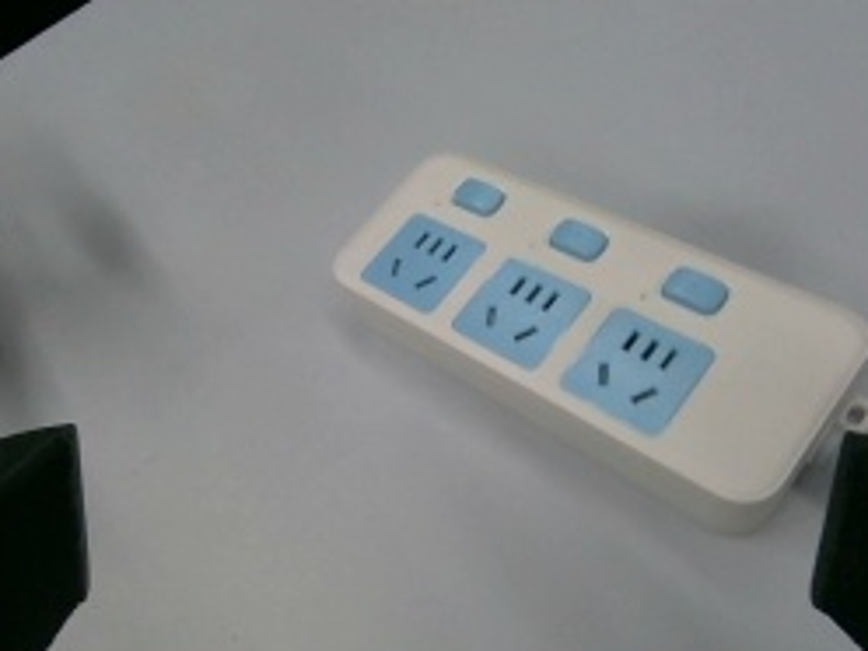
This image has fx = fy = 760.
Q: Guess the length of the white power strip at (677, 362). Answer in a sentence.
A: The longest side of the white power strip at (677, 362) is approximately 0.166 m.
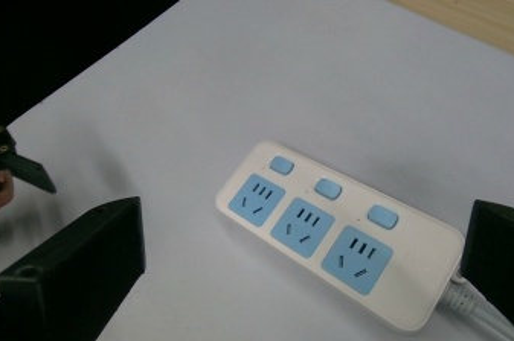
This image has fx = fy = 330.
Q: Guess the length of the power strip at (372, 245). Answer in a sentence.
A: The longest side of the power strip at (372, 245) is approximately 0.163 m.
